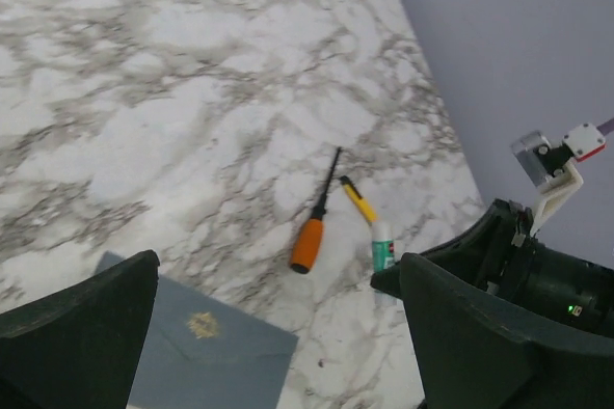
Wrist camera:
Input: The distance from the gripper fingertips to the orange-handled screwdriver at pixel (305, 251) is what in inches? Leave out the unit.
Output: 12.1
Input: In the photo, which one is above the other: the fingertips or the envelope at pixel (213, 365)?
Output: the fingertips
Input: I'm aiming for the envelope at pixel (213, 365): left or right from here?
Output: left
